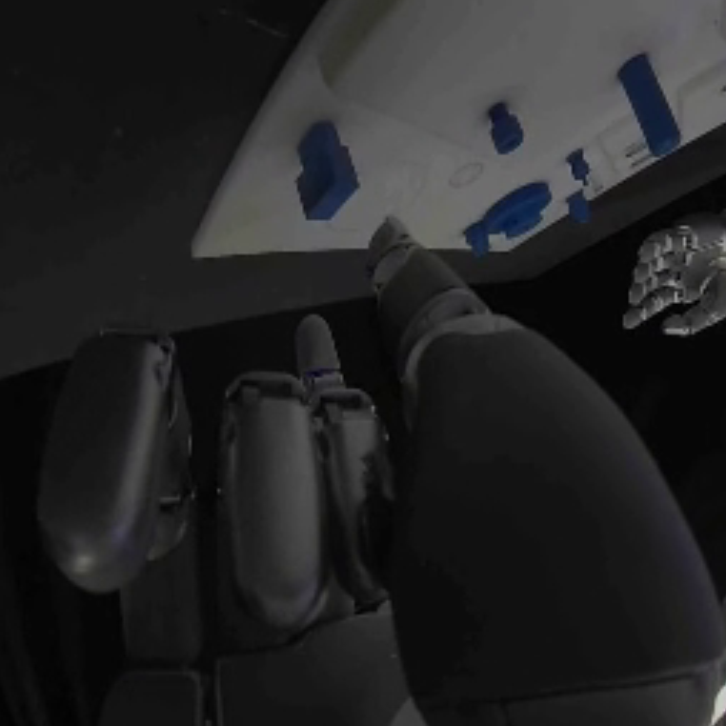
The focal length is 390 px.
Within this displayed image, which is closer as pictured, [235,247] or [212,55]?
[212,55]

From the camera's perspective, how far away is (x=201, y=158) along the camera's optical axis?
14.2 centimetres

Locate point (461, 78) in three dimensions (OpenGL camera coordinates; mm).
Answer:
(35, 87, -129)

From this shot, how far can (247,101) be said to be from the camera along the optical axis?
127mm

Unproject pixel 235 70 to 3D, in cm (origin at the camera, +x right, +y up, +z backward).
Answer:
(-4.4, 7.8, -11.2)

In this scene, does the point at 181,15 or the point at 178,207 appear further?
the point at 178,207

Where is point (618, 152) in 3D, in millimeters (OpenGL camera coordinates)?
(213, 147, -264)

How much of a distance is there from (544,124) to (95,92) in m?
0.207

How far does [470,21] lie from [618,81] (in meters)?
0.114

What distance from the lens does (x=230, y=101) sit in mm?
123

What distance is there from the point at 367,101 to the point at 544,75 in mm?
80

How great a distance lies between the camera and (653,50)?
5.11 inches

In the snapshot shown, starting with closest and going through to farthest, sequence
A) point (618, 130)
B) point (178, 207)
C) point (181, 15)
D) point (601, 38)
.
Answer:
point (181, 15)
point (601, 38)
point (178, 207)
point (618, 130)

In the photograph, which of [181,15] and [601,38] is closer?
[181,15]

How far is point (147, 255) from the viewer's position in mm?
181

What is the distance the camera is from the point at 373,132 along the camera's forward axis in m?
0.160

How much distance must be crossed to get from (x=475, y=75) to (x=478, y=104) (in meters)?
0.021

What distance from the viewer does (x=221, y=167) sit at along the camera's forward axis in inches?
5.99

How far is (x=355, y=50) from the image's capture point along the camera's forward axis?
10.7cm

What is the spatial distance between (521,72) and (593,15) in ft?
0.115

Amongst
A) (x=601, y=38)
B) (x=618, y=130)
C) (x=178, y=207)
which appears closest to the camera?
(x=601, y=38)

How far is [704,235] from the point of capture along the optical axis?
35.4cm
